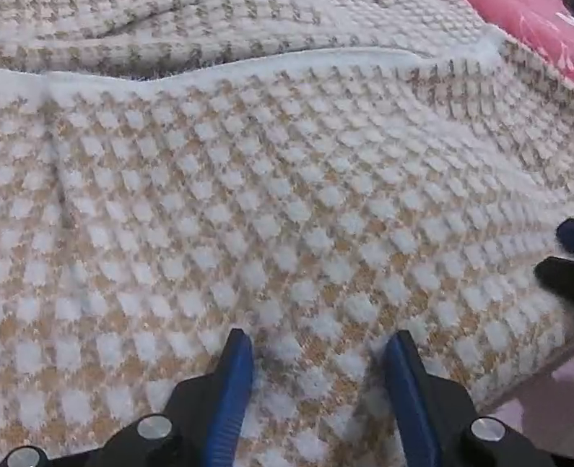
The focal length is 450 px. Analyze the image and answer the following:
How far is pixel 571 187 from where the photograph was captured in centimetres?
21.8

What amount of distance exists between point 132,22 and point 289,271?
0.546 feet

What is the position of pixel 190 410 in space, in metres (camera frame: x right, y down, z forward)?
(-0.021, 0.037, 0.086)

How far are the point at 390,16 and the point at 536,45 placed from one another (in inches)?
8.96

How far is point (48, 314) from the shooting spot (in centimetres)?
11.2

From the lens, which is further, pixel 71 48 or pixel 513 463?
pixel 71 48

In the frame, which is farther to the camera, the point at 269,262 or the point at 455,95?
the point at 455,95

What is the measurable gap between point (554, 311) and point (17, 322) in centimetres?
18.3

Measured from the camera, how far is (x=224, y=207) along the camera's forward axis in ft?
0.484

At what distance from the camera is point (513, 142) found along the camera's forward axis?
22.7 centimetres

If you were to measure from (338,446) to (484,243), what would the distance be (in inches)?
3.55

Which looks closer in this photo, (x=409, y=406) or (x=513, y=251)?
(x=409, y=406)

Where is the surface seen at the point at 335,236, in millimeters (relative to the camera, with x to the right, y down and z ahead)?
(15, 1, 139)

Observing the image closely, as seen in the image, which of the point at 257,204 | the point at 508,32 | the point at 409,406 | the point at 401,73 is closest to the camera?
the point at 409,406

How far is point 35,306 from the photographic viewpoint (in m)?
0.112

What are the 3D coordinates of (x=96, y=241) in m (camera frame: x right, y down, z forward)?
(-0.059, 0.002, 0.129)

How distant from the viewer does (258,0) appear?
0.224 metres

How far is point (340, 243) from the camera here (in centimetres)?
13.7

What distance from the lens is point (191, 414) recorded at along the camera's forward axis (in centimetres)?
8.5

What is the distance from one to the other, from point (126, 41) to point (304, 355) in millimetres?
159

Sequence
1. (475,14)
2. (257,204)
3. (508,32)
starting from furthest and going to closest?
(508,32) > (475,14) > (257,204)

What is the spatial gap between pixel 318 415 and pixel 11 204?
0.117 m

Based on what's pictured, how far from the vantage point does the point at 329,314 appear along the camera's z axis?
125 millimetres
